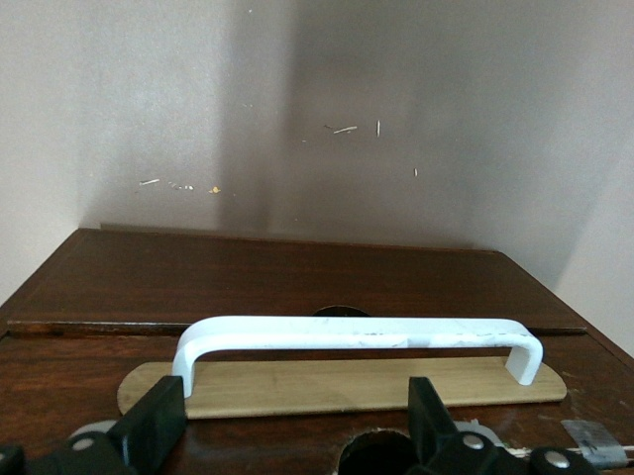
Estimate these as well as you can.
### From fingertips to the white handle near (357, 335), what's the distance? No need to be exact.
0.04 m

